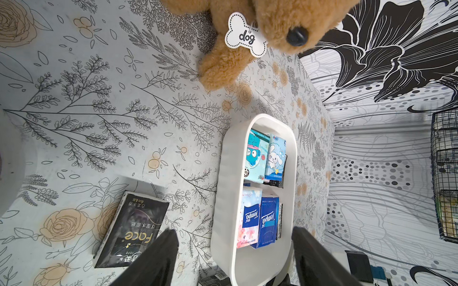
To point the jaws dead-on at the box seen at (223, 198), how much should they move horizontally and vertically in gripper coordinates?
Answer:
0.5 in left, then 3.5 in down
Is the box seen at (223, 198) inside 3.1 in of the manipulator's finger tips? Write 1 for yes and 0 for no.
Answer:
0
